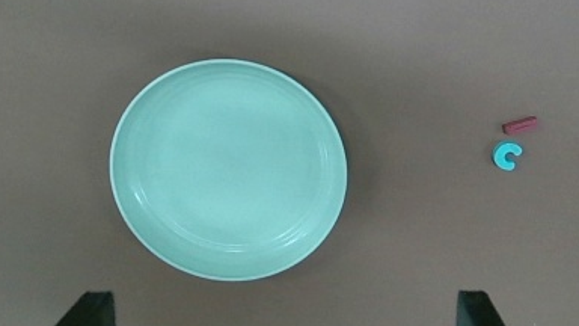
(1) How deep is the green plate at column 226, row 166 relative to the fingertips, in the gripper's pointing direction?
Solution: ~34 centimetres
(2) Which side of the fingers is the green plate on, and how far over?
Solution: left by 7 centimetres
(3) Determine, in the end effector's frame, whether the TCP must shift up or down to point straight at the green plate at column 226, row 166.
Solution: down
